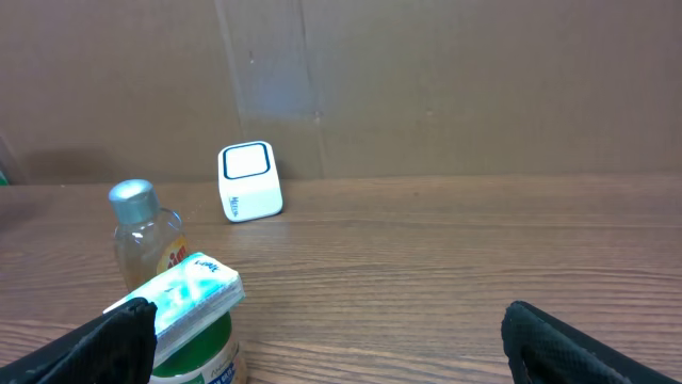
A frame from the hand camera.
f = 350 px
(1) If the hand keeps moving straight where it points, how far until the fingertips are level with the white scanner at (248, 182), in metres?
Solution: 0.406 m
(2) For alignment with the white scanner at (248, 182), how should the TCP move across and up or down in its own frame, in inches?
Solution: 5.4 in left; 5.3 in down
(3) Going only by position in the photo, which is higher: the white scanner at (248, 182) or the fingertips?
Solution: the white scanner at (248, 182)
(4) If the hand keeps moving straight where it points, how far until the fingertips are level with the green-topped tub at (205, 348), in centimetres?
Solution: 9.3 cm
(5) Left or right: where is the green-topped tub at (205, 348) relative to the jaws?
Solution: left
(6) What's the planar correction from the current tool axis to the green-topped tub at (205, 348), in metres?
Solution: 0.089 m left; 0.120 m down
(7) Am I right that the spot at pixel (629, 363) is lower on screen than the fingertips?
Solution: yes
